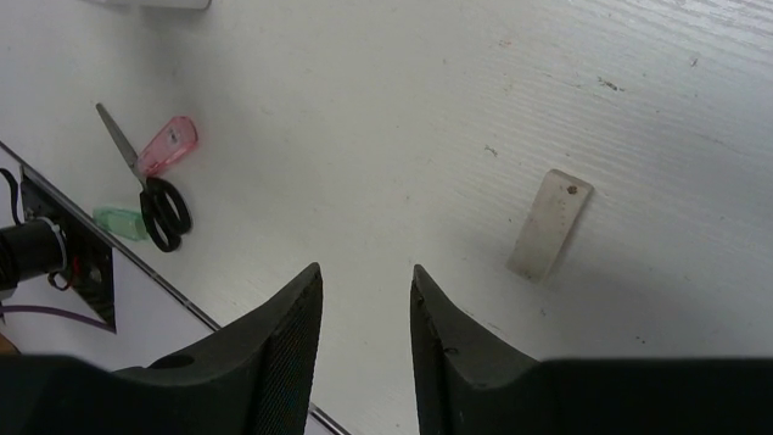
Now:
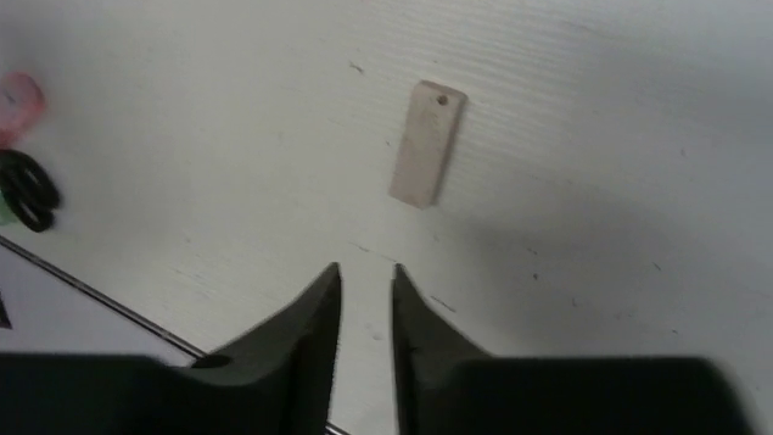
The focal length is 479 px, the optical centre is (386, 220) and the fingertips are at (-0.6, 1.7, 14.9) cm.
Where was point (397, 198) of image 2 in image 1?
[512, 270]
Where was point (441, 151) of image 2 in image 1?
[563, 234]
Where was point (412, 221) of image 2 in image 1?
[521, 293]
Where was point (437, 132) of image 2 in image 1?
[562, 217]
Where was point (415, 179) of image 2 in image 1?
[534, 256]
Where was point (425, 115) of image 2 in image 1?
[553, 200]
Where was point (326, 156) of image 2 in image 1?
[448, 223]
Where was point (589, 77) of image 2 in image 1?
[718, 186]
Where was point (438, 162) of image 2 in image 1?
[559, 244]
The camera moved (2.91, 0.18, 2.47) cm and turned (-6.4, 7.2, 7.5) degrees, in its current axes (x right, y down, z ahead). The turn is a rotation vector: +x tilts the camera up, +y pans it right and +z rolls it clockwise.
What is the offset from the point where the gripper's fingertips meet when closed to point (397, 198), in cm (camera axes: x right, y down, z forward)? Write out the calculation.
Same point in image 1: (512, 270)
Lens distortion: small
Without the rotation = (512, 270) rotated by (6.4, -7.2, -7.5) degrees = (451, 203)
Parallax in x = 451 - 397 = 54 px
Pixels from centre = 451 - 386 = 65 px
Depth = (focal length * move right - pixels from centre * move ahead) / parallax = (479 * 2.91 - 65 * 2.47) / 54 = (1393.89 - 160.55) / 54 = 1233.34 / 54 = 22.8 cm
Right of the camera = (x - centre x) * depth / focal length = (397 - 386) * 22.8 / 479 = 0.5 cm
Down from the camera = (y - centre y) * depth / focal length = (198 - 220) * 22.8 / 479 = -1.0 cm
Offset = (right, down, depth) - fingertips = (0.5, -1.0, 22.8) - (-0.6, 1.7, 14.9) = (1.1, -2.7, 7.9) cm
Would the fingertips close on that exact spot? no
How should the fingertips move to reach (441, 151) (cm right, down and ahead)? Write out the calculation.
Same point in image 1: (563, 234)
Lens distortion: small
Without the rotation = (563, 234) rotated by (6.4, -7.2, -7.5) degrees = (495, 162)
Parallax in x = 495 - 441 = 54 px
Pixels from centre = 495 - 386 = 109 px
Depth = (focal length * move right - pixels from centre * move ahead) / parallax = (479 * 2.91 - 109 * 2.47) / 54 = (1393.89 - 269.23) / 54 = 1124.66 / 54 = 20.8 cm
Right of the camera = (x - centre x) * depth / focal length = (441 - 386) * 20.8 / 479 = 2.4 cm
Down from the camera = (y - centre y) * depth / focal length = (151 - 220) * 20.8 / 479 = -3.0 cm
Offset = (right, down, depth) - fingertips = (2.4, -3.0, 20.8) - (-0.6, 1.7, 14.9) = (3.0, -4.7, 5.9) cm
Would the fingertips close on that exact spot? no
